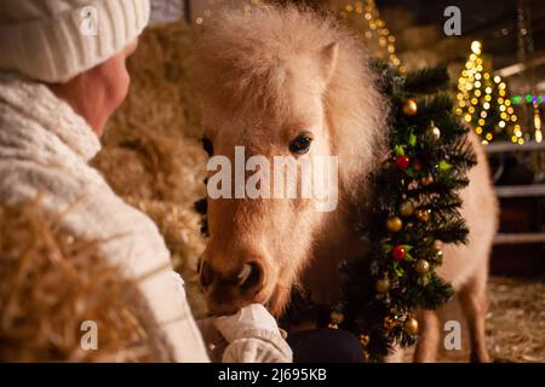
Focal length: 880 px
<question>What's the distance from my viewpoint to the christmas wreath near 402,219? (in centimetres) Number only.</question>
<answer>162</answer>
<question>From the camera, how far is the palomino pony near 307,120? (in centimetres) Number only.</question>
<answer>149</answer>
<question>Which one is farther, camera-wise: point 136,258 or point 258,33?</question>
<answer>point 258,33</answer>
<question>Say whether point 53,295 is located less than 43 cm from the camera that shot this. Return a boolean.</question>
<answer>false</answer>
